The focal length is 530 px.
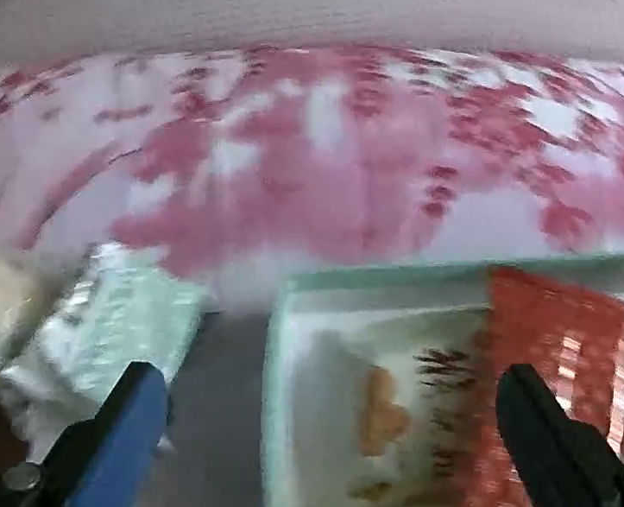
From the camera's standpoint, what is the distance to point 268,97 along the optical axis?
0.28 metres

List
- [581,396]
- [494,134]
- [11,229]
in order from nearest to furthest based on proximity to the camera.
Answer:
[581,396], [11,229], [494,134]

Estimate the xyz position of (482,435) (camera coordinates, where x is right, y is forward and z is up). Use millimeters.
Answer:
(54, 156, -58)

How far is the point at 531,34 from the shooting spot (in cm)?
32.1

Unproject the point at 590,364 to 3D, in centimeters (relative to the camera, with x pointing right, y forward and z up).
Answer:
(9.7, 16.5, -4.0)

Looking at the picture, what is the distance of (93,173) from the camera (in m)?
0.25

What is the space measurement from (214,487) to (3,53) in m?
0.34

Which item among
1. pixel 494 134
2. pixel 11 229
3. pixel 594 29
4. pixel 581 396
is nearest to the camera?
pixel 581 396

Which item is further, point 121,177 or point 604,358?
point 121,177

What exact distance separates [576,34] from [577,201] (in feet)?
0.54

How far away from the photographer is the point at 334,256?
8.98 inches

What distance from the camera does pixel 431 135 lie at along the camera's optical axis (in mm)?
264

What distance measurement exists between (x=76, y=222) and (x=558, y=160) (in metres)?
0.25

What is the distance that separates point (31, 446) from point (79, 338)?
6.1cm

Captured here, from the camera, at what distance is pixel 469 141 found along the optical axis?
0.858 feet

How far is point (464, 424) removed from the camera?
0.17 meters

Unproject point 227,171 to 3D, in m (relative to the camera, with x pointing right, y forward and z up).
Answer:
(-0.041, 0.251, 0.039)

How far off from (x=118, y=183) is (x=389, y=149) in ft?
0.44

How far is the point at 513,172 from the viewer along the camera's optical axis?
0.25 meters

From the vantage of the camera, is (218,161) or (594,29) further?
(594,29)

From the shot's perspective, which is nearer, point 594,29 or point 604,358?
point 604,358

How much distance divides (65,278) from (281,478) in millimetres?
114

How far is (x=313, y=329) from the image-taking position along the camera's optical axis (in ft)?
0.68
